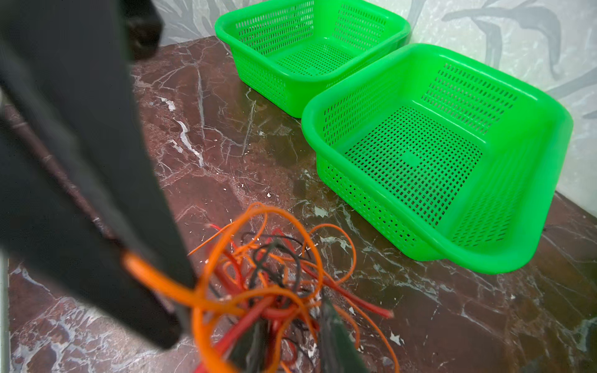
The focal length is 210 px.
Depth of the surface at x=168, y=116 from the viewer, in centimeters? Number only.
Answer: 38.0
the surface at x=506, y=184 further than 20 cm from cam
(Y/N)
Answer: Y
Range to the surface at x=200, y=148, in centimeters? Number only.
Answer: 34.6
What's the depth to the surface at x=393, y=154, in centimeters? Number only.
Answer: 36.5
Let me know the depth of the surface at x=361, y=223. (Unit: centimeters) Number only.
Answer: 29.5
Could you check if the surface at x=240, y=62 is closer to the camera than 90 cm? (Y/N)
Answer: Y
